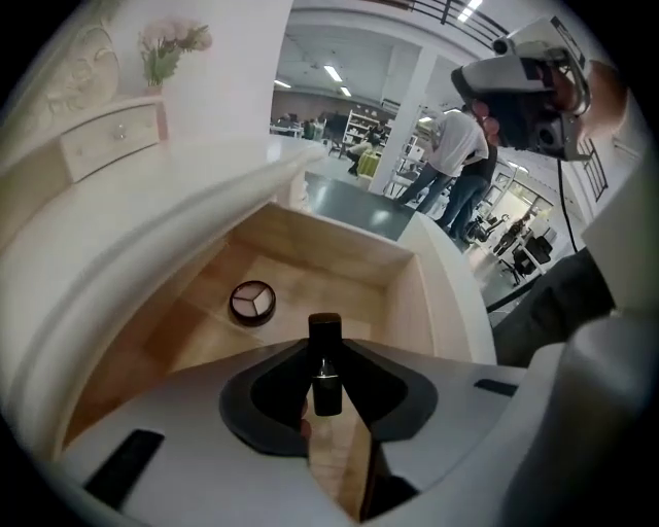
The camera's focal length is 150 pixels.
The open wooden drawer at (308, 234) and the round makeup compact at (252, 302) are 10.5 centimetres apart.
Of the black lipstick tube at (325, 334) and the round makeup compact at (252, 302), the more remote from the camera is the round makeup compact.
The segment joining the spot at pixel (270, 303) and the black lipstick tube at (325, 334) has a length of 9.5 centimetres.
Of the spot at pixel (302, 153) and the spot at pixel (435, 152), the lower depth value goes to the spot at pixel (302, 153).
The camera's distance to the open wooden drawer at (308, 234) comes out to 18.7 centimetres.
In this image, the depth of the spot at pixel (252, 202) is roughly 10.0 centimetres.
From the lens, the spot at pixel (295, 155) is about 14.6 centimetres away.
The camera's distance to the spot at pixel (270, 303) comes out to 16.9 centimetres.
